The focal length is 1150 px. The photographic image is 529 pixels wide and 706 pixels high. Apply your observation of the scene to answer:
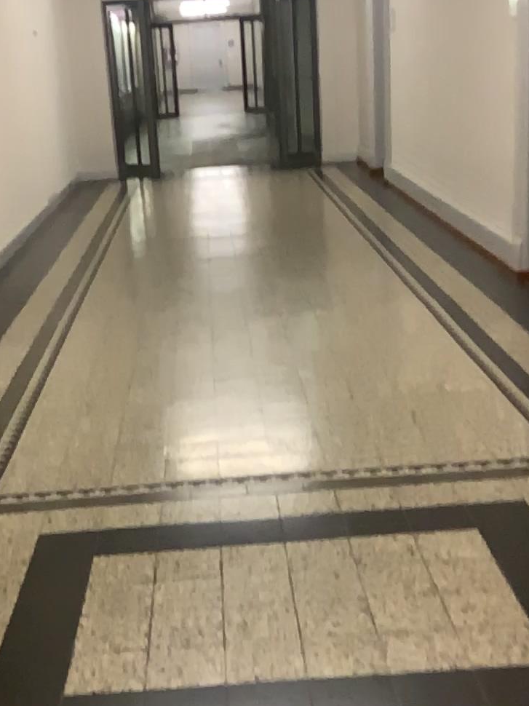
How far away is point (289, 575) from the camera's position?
3.47 meters

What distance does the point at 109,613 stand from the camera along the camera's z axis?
3258mm

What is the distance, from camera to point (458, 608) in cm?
322

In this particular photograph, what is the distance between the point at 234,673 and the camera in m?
2.92

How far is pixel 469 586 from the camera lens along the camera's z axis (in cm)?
334

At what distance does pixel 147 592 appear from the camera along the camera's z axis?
3.39 metres

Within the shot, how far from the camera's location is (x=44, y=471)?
4.44m

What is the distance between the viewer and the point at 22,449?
4698mm
